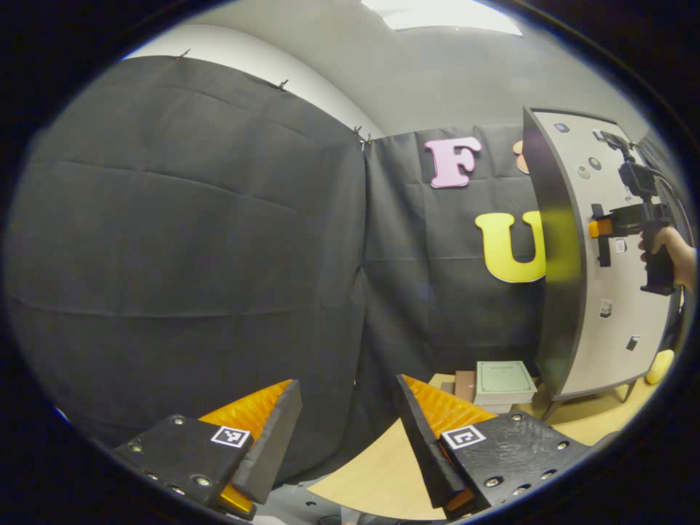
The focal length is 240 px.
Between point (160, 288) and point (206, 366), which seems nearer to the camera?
point (160, 288)

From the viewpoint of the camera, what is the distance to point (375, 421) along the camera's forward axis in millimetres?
941

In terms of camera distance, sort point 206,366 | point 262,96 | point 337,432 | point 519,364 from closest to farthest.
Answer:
1. point 206,366
2. point 519,364
3. point 262,96
4. point 337,432

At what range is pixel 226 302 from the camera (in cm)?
54.4

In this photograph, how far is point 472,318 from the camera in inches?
31.88

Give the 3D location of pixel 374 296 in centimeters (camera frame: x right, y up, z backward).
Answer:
(10.7, -16.9, -100.8)

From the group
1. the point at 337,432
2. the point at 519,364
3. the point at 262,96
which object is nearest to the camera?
the point at 519,364

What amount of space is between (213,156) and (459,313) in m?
1.058

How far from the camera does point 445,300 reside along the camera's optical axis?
874 mm

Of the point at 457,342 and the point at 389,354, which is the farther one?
the point at 389,354

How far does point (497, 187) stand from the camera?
827 millimetres

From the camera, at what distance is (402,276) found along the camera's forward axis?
3.169 ft

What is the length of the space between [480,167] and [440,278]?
627mm

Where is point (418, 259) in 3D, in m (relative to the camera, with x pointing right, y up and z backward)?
(0.290, 0.013, -0.950)

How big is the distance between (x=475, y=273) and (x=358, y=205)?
0.640m

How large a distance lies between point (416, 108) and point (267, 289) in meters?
2.644

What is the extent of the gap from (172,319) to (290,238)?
1.542 feet

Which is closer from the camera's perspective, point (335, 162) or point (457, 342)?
point (457, 342)

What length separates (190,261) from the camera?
18.63 inches

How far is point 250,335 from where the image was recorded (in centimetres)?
58.8

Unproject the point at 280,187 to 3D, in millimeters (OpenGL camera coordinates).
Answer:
(-238, 294, -735)

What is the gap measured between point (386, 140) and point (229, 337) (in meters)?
1.303

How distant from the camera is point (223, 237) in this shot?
55.6 cm
